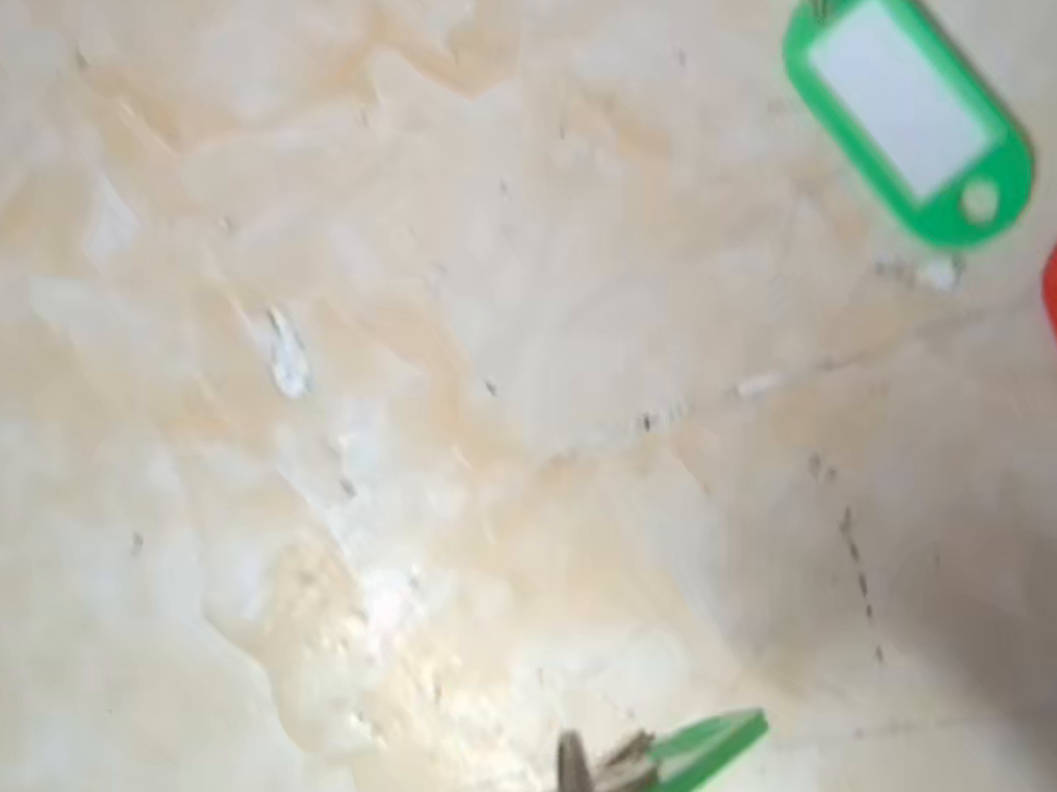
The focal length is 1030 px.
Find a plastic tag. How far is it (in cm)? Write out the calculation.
Position in the image: (883, 75)
Edge pixels: (822, 1), (1000, 230)
Apparent size = sqrt((1000 - 822)^2 + (230 - 1)^2) = 290 px
True size: about 4.7 cm
Depth = focal length * true size / apparent size = 1030 * 4.7 / 290 = 16.7 cm
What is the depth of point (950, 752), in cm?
16.1
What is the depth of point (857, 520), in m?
0.168
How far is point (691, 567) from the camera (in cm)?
17.4
